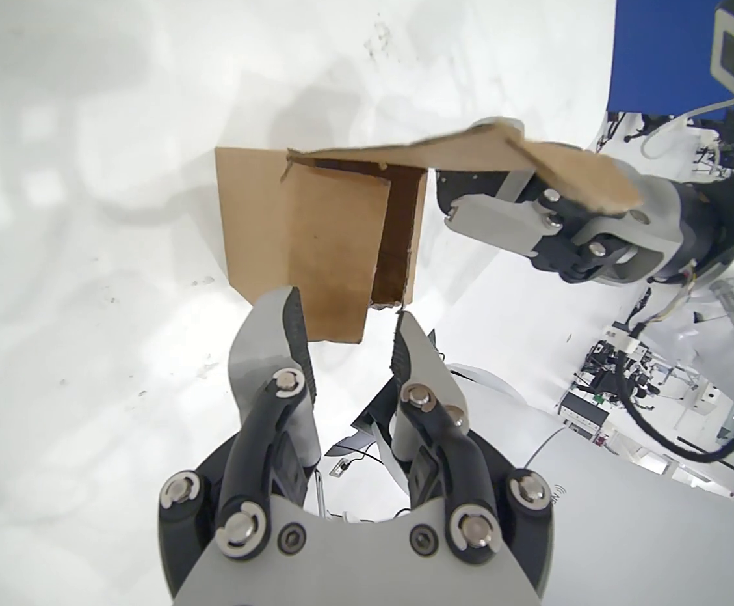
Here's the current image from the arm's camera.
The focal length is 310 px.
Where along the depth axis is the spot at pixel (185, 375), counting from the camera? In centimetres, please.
20.0 cm.
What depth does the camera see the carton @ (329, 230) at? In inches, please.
5.3 in.
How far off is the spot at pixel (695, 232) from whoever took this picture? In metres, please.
0.161 m.
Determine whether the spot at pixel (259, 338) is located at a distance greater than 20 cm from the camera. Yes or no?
No.
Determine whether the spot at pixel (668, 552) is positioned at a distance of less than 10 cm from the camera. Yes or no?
No.
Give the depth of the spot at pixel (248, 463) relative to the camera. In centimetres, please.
6.8 cm.
